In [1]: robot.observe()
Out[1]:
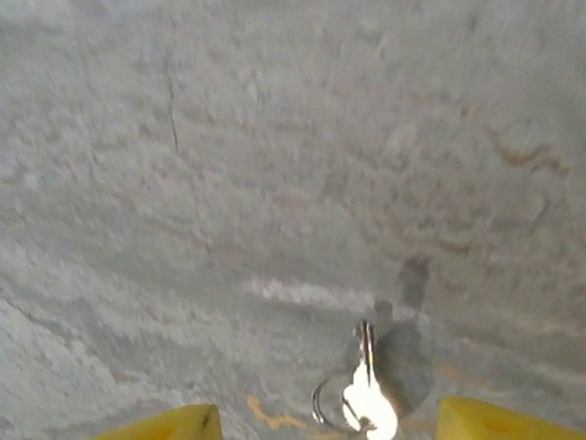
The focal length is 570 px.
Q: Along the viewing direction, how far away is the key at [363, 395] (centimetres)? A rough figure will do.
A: 13
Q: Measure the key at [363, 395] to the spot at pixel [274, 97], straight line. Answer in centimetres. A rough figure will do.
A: 7
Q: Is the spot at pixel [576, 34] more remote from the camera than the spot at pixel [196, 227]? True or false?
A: false
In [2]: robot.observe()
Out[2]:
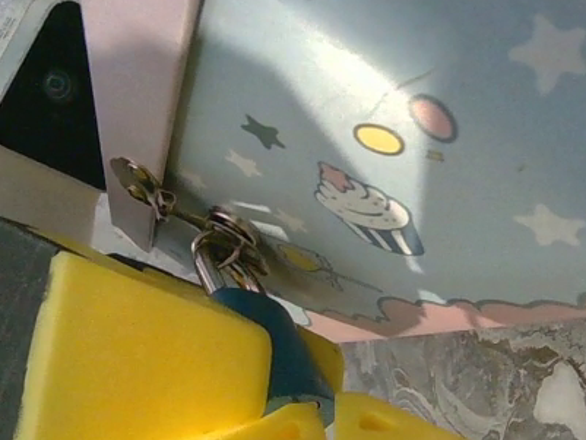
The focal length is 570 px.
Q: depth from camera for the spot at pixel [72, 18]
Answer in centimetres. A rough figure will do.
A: 15
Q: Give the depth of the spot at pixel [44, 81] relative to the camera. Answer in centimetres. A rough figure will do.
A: 15
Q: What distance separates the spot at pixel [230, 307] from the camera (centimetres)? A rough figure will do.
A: 10
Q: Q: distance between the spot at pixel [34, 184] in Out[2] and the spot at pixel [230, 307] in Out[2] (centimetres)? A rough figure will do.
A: 9
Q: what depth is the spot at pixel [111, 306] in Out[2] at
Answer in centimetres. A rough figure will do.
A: 9
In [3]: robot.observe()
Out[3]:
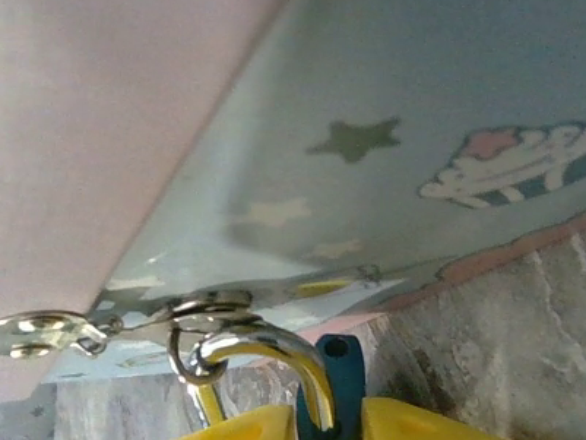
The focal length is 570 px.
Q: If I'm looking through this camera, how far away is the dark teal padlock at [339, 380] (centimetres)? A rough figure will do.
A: 9
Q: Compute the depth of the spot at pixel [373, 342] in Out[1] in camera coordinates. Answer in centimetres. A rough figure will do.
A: 12
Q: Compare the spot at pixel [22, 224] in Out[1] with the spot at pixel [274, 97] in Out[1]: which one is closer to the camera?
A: spot at pixel [274, 97] in Out[1]
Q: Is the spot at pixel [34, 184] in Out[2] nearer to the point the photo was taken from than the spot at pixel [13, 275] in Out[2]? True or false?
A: false
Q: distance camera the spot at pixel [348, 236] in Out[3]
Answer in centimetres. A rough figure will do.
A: 6
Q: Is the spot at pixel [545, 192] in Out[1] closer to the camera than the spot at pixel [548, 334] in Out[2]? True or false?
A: true
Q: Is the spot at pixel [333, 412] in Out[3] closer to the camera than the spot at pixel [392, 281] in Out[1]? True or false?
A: true
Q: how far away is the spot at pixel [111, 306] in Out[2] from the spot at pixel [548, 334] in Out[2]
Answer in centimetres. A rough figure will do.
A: 12
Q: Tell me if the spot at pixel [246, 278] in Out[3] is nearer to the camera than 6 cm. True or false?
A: false
